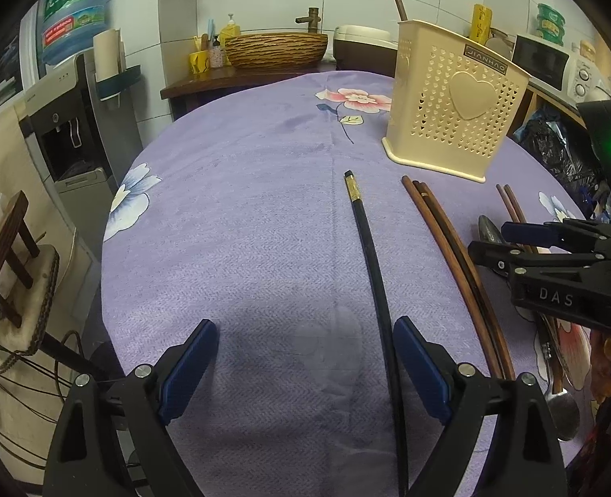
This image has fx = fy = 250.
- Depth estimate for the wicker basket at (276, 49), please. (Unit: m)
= 0.588
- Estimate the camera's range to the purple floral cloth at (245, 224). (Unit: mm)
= 167
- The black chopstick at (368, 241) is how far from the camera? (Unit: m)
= 0.160
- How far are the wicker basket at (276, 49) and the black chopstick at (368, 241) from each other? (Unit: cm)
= 77.3
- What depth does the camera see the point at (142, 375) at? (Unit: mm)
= 62
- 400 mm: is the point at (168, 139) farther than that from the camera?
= no
